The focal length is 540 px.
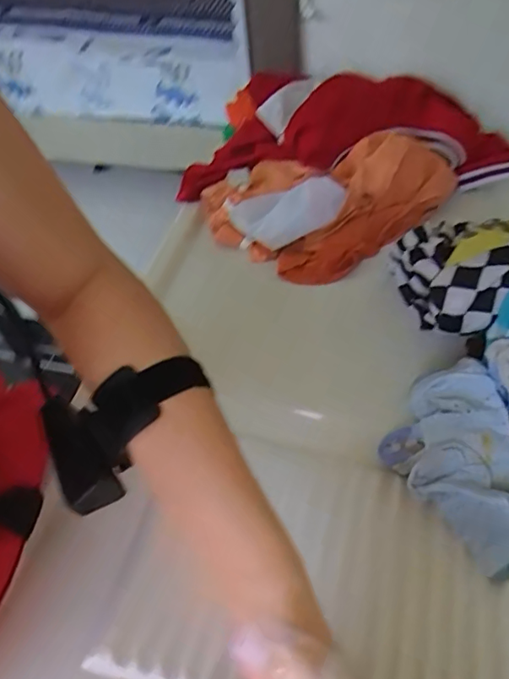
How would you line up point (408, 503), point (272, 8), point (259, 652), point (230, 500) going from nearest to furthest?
point (259, 652)
point (230, 500)
point (408, 503)
point (272, 8)

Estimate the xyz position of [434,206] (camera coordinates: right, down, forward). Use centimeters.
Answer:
(21.9, -16.1, 65.8)

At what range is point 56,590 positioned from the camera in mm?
380

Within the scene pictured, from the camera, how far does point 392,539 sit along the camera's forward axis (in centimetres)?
43.5

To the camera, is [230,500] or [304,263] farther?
[304,263]

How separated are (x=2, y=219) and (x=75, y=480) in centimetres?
15.0

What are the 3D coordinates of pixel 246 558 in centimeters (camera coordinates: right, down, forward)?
(-0.4, 10.6, 25.8)

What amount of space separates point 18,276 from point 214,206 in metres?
0.390

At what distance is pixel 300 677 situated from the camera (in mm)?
218

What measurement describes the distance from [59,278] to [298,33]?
52.3 centimetres

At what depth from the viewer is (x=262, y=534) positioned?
26.4cm

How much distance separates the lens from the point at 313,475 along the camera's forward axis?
46.6 cm

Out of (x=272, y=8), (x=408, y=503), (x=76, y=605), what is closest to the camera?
(x=76, y=605)

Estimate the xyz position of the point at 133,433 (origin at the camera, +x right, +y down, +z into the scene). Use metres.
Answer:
(-0.066, 0.052, 0.300)

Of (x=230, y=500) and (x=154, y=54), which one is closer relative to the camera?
(x=230, y=500)

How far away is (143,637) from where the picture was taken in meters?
0.364

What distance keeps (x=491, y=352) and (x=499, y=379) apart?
0.023 m

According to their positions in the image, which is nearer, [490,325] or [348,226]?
[490,325]

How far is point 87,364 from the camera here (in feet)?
1.026

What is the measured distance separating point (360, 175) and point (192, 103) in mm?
1923

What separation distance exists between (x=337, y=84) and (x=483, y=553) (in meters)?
0.585

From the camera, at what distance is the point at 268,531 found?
0.265 m

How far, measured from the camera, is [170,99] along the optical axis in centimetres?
237.2
